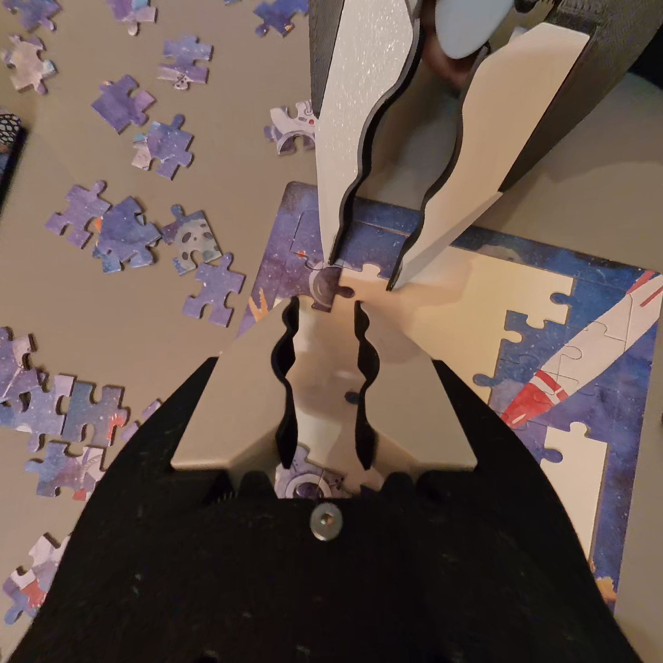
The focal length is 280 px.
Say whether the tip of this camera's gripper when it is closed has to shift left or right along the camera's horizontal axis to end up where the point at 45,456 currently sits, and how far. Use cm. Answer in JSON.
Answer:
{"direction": "left", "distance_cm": 15.4}

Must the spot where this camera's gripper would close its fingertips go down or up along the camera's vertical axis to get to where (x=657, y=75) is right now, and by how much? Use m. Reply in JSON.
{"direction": "up", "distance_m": 0.134}

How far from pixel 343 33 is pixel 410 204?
86 millimetres

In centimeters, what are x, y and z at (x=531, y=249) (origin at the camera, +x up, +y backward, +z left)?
(4.6, -15.6, -11.2)

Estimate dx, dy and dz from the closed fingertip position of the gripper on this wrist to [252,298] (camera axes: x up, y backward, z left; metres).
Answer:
(0.004, -0.005, 0.045)

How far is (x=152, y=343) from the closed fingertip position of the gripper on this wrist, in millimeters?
103

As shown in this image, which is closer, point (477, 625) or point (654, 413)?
point (477, 625)

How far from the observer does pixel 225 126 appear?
0.17 metres

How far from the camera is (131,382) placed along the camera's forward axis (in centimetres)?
15.5

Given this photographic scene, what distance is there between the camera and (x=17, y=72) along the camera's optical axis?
0.586 feet

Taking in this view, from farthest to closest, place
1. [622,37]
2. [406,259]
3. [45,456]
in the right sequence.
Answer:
[45,456] → [406,259] → [622,37]

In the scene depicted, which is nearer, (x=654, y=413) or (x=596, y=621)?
(x=596, y=621)

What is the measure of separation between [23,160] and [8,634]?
262 millimetres

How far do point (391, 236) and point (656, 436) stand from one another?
17.1cm

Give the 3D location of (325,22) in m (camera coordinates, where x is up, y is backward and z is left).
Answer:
(0.101, -0.091, 0.002)

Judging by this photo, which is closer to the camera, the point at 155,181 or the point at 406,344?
the point at 406,344

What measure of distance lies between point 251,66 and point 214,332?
0.560ft

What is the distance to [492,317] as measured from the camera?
0.15 meters

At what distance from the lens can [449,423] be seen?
0.07 metres

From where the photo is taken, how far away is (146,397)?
153 mm

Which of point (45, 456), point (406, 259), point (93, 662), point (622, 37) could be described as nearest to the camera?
point (93, 662)

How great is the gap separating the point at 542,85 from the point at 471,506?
4.63 inches

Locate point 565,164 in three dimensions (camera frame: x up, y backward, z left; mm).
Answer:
(97, -161, -136)

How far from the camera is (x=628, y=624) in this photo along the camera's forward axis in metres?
0.13

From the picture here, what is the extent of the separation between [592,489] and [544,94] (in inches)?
6.86

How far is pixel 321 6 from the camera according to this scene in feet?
0.29

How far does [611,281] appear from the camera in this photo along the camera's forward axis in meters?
0.15
